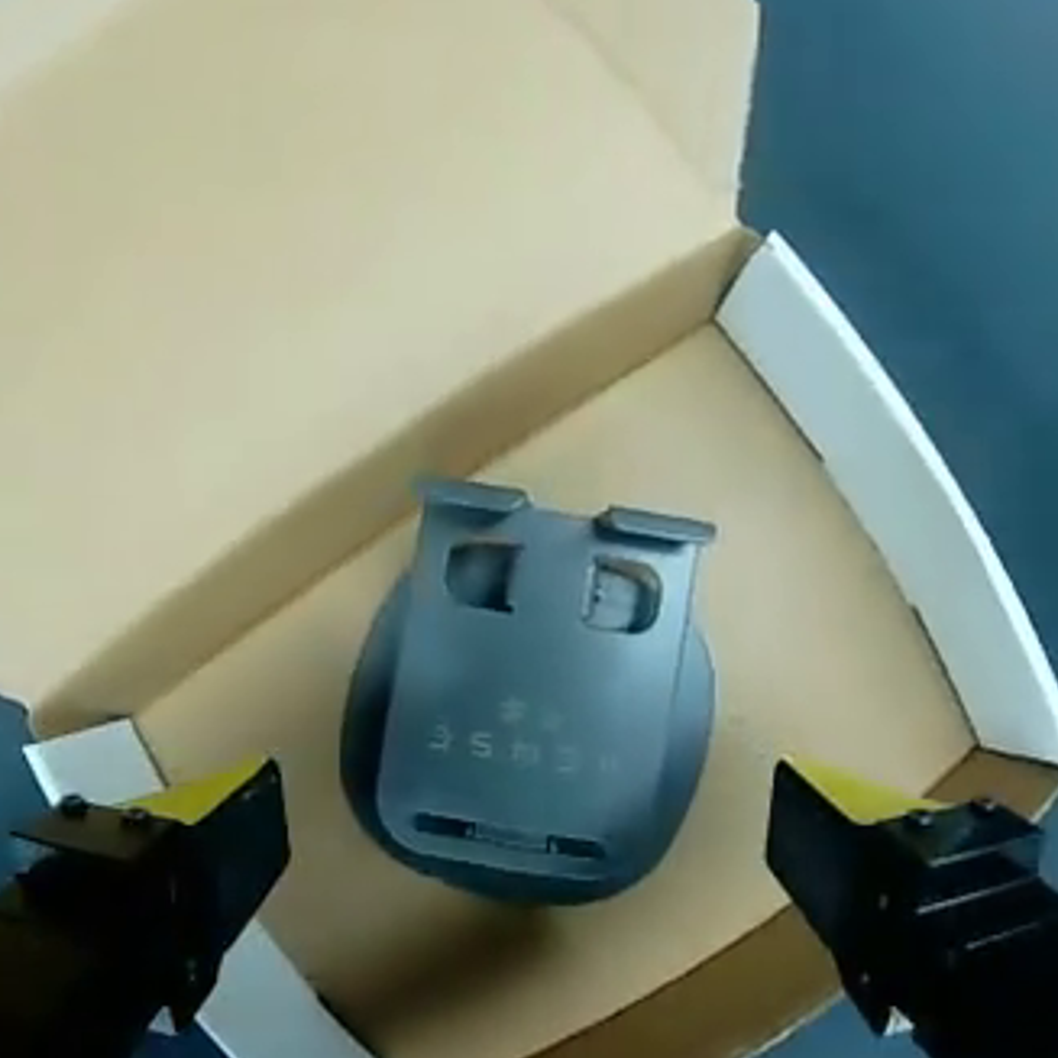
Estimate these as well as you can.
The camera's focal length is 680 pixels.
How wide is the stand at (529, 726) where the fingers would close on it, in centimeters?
roughly 8.7 cm

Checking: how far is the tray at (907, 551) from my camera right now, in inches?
The depth is 6.0 in.

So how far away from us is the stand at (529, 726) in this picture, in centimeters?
Roughly 14.5 cm from the viewpoint.

